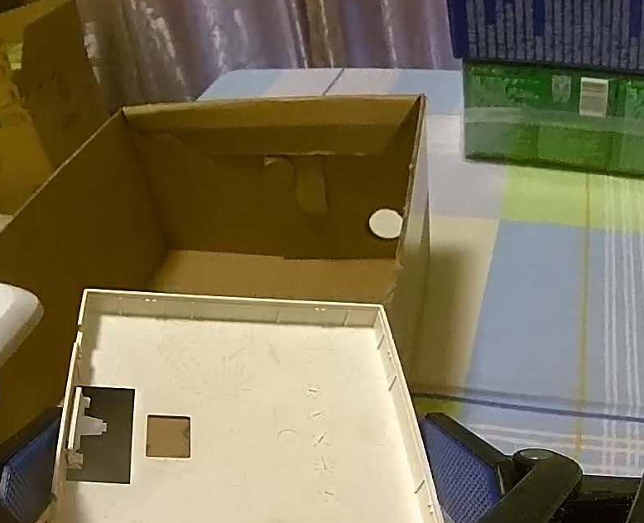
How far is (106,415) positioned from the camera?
0.128 m

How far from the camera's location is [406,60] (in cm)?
153.9

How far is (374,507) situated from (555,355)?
272 millimetres

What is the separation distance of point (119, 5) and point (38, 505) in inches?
70.78

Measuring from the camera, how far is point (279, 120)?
1.281 feet

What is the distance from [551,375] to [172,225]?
0.984 ft

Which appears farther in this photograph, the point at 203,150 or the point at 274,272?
the point at 274,272

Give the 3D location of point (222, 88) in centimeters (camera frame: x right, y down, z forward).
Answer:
(-11.9, -21.3, 73.3)

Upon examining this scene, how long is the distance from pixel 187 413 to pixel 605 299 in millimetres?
342

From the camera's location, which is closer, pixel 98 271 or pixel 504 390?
pixel 504 390

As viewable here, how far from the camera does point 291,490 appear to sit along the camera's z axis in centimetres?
12.6

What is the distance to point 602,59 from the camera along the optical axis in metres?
0.433

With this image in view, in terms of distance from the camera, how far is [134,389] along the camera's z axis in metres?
0.135

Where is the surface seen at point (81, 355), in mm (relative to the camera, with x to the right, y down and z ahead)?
(-57, 22, 138)

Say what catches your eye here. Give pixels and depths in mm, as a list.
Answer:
- shallow white plastic tray-shaped cover (249, 429): 135 mm
- checked tablecloth (622, 279): 403 mm
- box (100, 213): 398 mm

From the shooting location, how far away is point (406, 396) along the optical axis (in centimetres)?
14.5

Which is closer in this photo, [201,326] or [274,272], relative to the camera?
[201,326]

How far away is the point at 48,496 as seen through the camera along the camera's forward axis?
0.349ft
